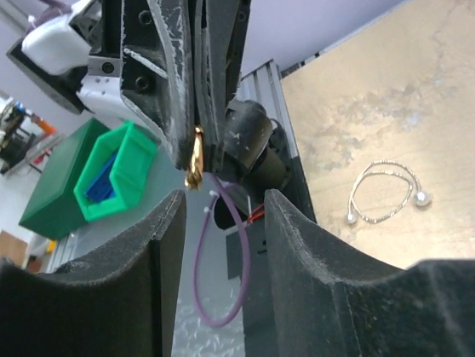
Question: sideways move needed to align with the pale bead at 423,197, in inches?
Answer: 7.9in right.

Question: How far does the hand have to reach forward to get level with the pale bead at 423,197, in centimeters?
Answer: ~12.0cm.

